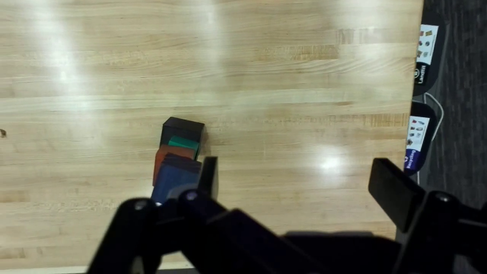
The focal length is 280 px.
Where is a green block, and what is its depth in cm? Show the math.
Location: (178, 142)
Edge pixels: (171, 137), (197, 151)
Size in the image = √((197 - 171)² + (151 - 137)²) = 30 px
Physical size ≈ 4.9 cm
Depth = focal length · physical size / size in the image = 280 · 4.9 / 30 = 45.7 cm
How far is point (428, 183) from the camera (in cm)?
161.5
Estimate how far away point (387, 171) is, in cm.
14.2
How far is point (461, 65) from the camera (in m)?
1.440
